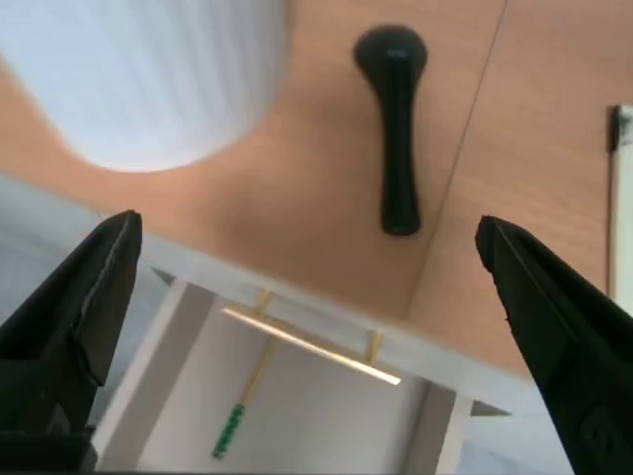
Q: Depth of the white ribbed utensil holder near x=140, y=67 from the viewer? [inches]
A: 7.0 inches.
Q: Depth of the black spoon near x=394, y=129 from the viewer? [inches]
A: 10.2 inches.
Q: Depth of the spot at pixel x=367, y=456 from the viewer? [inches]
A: 22.9 inches.
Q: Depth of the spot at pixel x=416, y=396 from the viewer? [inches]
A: 24.2 inches.
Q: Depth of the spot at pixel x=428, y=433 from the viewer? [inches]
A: 20.9 inches.
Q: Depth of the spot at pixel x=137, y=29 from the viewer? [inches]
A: 6.4 inches.
